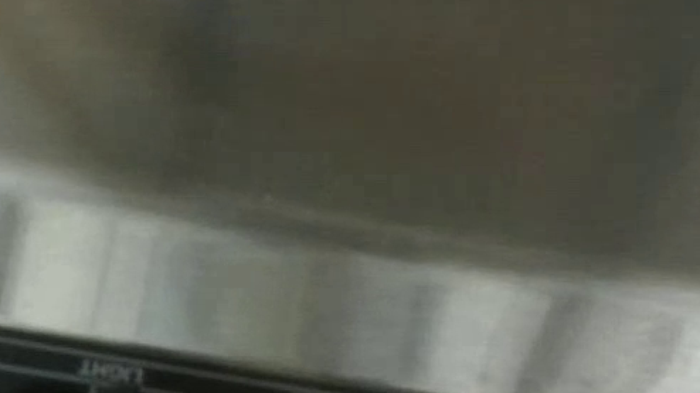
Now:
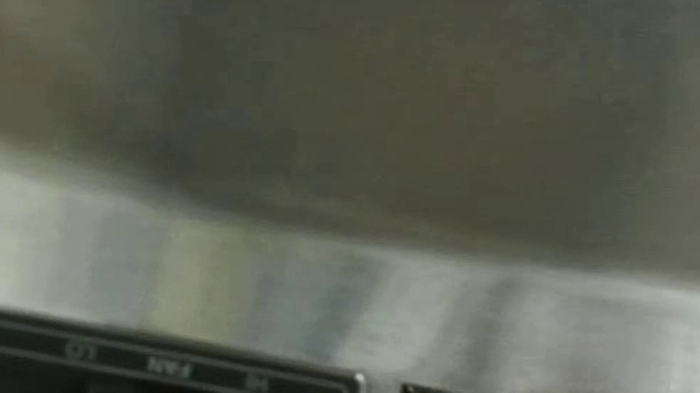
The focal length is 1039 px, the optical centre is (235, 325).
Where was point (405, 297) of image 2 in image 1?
[609, 338]
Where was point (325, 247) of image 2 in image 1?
[532, 288]
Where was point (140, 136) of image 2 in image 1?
[354, 187]
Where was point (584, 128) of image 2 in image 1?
out of view
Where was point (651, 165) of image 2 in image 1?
out of view
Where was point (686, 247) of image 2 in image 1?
out of view
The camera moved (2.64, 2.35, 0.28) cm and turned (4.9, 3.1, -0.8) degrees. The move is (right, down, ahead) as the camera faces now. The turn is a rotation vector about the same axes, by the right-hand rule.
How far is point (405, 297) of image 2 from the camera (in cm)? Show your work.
In image 1: (609, 338)
Lens distortion: small
Corrected for the turn = (609, 338) rotated by (-4.9, -3.1, 0.8) degrees = (547, 431)
Parallax in x = 547 − 405 = 142 px
Pixels from centre = 547 − 235 = 312 px
Depth = (focal length × move right − pixels from centre × move ahead) / parallax = (1039 × 2.64 − 312 × 0.28) / 142 = (2742.96 − 87.36) / 142 = 2655.6 / 142 = 18.7 cm
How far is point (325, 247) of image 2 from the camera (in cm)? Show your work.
In image 1: (532, 288)
Lens distortion: small
Corrected for the turn = (532, 288) rotated by (-4.9, -3.1, 0.8) degrees = (472, 381)
Parallax in x = 472 − 325 = 147 px
Pixels from centre = 472 − 235 = 237 px
Depth = (focal length × move right − pixels from centre × move ahead) / parallax = (1039 × 2.64 − 237 × 0.28) / 147 = (2742.96 − 66.36) / 147 = 2676.6 / 147 = 18.2 cm
